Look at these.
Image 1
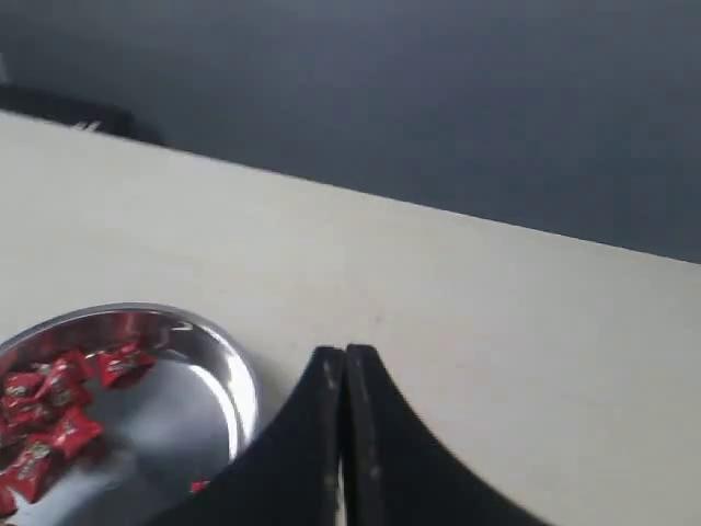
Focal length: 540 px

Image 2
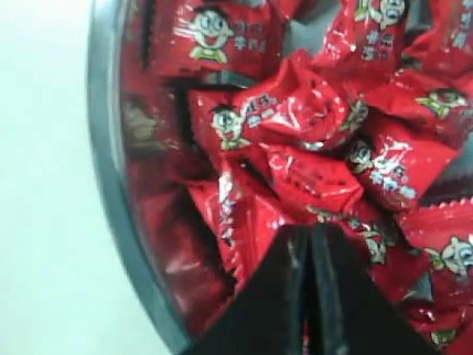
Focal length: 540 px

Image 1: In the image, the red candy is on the left.
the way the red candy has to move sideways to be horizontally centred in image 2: left.
